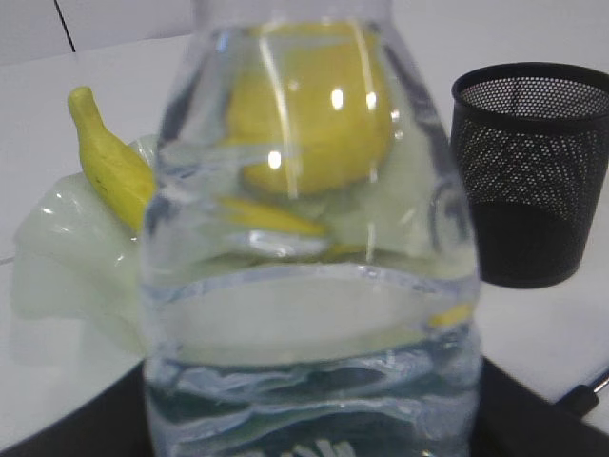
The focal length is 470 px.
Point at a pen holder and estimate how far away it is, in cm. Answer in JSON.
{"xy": [534, 171], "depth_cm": 23.9}
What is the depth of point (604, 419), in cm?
20.1
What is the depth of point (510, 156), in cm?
23.9
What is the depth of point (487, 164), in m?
0.25
